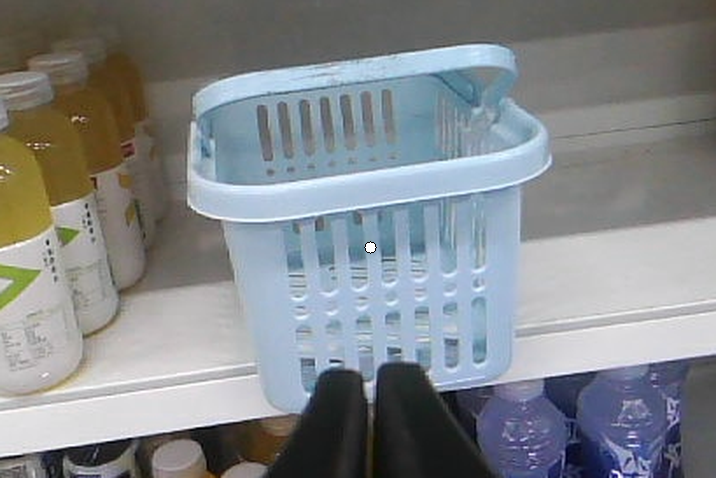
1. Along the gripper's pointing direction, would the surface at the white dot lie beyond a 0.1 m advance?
Yes
